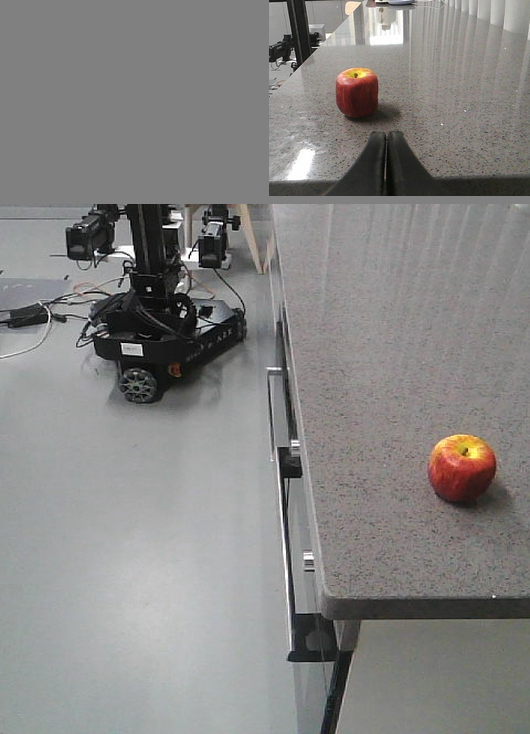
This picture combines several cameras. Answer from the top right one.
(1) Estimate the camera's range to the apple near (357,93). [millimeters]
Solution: 378mm
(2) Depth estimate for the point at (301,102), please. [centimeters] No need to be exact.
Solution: 47cm
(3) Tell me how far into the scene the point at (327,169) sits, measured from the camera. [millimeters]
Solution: 302mm
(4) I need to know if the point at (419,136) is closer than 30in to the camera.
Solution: Yes
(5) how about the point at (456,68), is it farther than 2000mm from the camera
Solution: No
